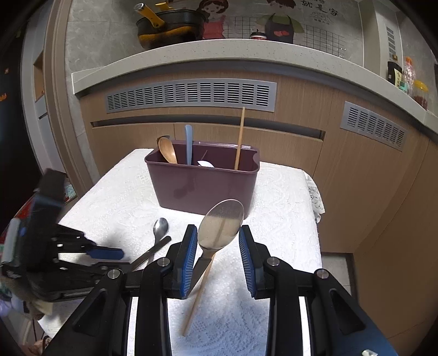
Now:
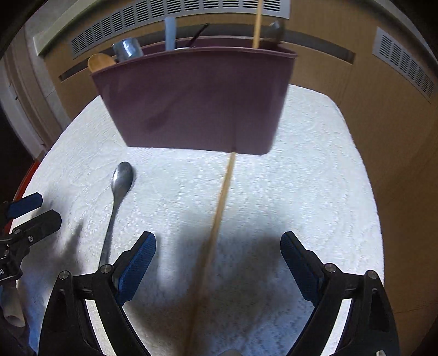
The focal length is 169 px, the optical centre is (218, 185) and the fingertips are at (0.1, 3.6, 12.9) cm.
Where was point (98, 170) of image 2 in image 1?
[141, 218]
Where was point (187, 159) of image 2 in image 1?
[199, 220]
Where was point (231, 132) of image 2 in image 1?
[223, 206]
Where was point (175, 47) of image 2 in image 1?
[192, 154]
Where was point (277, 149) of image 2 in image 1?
[251, 217]
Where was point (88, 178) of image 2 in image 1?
[133, 222]
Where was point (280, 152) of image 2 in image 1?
[252, 218]
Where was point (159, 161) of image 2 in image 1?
[182, 220]
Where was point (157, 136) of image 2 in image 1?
[182, 205]
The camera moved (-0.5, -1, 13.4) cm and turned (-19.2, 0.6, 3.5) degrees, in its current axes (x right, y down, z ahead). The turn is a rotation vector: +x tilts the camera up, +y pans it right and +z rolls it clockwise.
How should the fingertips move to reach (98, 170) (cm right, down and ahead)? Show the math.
In image 1: (141, 218)
Lens distortion: too large to triangulate
Depth by eye ≈ 16.6 cm
Right of the camera ≈ -14.5 cm
Down from the camera ≈ -1.8 cm
Offset = (right, down, depth) - fingertips = (-14.5, -1.8, 16.6) - (0.1, 3.6, 12.9) = (-14.6, -5.4, 3.7) cm
Between the fingers? no
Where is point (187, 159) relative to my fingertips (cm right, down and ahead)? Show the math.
In image 1: (199, 220)
Lens distortion: small
Without the rotation = (199, 220) rotated by (19.2, -0.6, -3.5) degrees = (198, 164)
Parallax in x = 198 - 187 = 11 px
Pixels from centre = 198 - 218 = -20 px
Depth = (focal length * move right - pixels from centre * move ahead) / parallax = (169 * (-0.5) - (-20) * 13.4) / 11 = (-84.5 - (-268)) / 11 = 183.5 / 11 = 16.7 cm
Right of the camera = (x - centre x) * depth / focal length = (187 - 218) * 16.7 / 169 = -3.1 cm
Down from the camera = (y - centre y) * depth / focal length = (159 - 185) * 16.7 / 169 = -2.6 cm
Offset = (right, down, depth) - fingertips = (-3.1, -2.6, 16.7) - (0.1, 3.6, 12.9) = (-3.2, -6.2, 3.8) cm
Between the fingers? no
